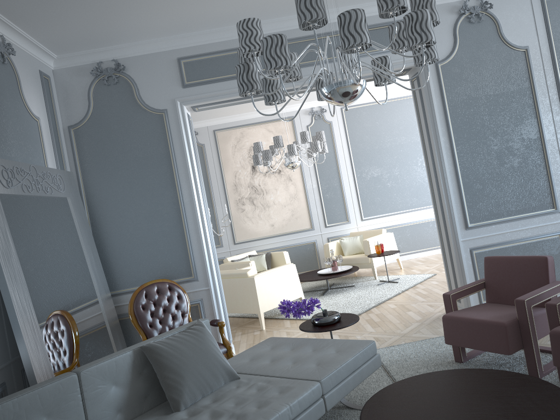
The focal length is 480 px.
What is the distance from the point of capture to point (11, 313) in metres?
2.48

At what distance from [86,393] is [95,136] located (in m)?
2.41

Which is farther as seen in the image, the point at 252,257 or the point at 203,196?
the point at 252,257

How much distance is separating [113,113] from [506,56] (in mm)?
3344

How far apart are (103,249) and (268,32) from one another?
2258mm

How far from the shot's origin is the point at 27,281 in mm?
2720

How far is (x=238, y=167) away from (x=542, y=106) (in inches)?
180

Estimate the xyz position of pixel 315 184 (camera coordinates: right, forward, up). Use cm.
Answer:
(57, 771, 28)

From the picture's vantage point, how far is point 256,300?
5020mm

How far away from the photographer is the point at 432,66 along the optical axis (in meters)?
4.10

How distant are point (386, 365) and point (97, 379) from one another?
197cm

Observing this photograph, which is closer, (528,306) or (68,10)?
(528,306)

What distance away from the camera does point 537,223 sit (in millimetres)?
4118

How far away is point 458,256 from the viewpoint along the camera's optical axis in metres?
4.10

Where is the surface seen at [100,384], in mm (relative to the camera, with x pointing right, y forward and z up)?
(-810, 2193, -828)

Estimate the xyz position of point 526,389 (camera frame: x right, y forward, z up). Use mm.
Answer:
(1083, 2131, -827)

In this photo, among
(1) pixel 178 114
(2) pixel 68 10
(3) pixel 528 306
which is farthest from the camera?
(1) pixel 178 114

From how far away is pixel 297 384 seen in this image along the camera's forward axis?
2.32 metres

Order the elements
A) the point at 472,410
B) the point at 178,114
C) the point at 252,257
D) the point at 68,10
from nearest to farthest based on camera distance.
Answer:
the point at 472,410 → the point at 68,10 → the point at 178,114 → the point at 252,257

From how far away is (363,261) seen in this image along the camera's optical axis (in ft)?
21.7

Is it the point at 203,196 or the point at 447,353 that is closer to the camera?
the point at 447,353

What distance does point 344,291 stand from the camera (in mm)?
6132

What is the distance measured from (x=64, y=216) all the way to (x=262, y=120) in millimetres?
4606
